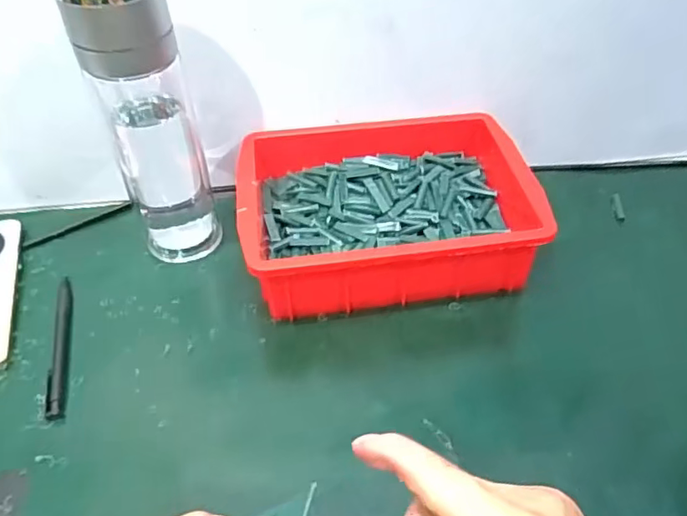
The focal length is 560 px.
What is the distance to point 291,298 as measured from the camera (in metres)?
0.453

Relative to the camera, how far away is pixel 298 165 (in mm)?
560

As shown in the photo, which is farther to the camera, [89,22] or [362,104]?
[362,104]

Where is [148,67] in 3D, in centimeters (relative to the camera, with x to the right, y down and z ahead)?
(-13.8, -13.5, 40.7)

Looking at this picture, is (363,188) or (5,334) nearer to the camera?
(5,334)

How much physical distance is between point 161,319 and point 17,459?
13.8 cm

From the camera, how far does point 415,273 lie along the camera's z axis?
1.467ft

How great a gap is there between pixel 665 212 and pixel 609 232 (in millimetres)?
65

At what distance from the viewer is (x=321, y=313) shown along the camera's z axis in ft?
1.555

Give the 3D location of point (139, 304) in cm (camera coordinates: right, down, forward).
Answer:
(-17.3, 4.0, 48.8)

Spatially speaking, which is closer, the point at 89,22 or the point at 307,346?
the point at 89,22

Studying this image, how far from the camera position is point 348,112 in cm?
54.2

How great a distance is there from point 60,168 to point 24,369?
9.22 inches

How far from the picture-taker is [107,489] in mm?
380

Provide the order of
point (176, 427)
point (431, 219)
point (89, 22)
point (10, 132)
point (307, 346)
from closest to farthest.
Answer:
point (89, 22) < point (176, 427) < point (307, 346) < point (431, 219) < point (10, 132)

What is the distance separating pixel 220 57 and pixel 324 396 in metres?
0.301

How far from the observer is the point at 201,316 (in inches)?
18.76

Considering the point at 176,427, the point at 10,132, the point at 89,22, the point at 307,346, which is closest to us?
the point at 89,22

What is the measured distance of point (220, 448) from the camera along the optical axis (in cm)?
40.4

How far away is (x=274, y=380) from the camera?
1.447 feet

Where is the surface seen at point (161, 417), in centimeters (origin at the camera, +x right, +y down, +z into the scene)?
(-13.1, 11.5, 41.5)

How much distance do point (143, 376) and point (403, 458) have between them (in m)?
0.276

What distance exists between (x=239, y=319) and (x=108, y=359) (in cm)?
10.4
